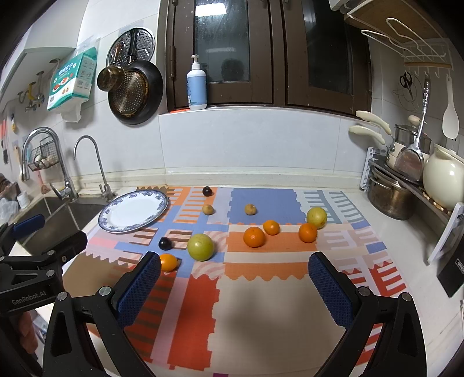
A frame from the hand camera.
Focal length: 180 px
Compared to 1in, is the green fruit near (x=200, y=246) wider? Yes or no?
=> Yes
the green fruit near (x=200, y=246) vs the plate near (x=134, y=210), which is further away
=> plate
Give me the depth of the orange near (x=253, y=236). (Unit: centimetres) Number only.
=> 32.4
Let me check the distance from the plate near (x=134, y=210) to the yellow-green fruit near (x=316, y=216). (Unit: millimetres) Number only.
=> 471
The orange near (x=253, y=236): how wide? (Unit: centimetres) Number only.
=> 4.0
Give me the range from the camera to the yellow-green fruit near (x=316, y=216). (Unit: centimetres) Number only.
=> 35.6
